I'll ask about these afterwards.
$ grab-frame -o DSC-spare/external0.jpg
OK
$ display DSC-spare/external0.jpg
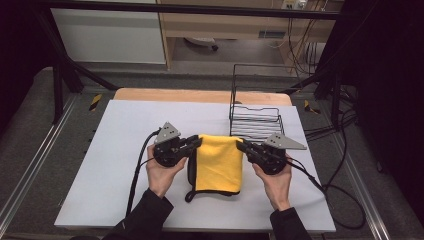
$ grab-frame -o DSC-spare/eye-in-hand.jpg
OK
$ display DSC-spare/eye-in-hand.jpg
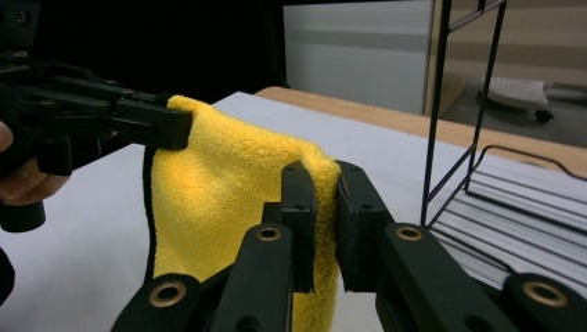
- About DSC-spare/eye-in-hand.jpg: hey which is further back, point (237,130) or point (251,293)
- point (237,130)
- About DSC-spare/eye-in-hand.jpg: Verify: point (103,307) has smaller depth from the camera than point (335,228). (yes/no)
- no
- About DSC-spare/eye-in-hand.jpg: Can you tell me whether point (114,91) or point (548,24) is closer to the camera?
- point (114,91)
